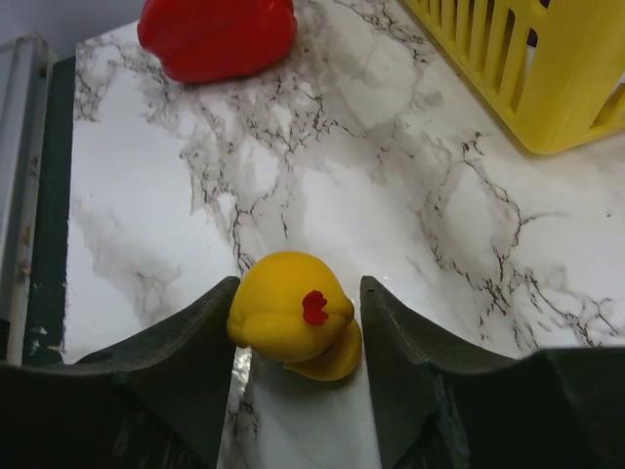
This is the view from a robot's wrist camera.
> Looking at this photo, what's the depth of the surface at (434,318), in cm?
14.9
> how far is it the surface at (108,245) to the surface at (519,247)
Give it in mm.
196
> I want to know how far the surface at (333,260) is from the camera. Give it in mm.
170
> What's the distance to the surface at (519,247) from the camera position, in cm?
15.7
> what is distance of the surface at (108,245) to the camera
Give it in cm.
19.9
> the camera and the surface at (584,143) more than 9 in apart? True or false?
False.
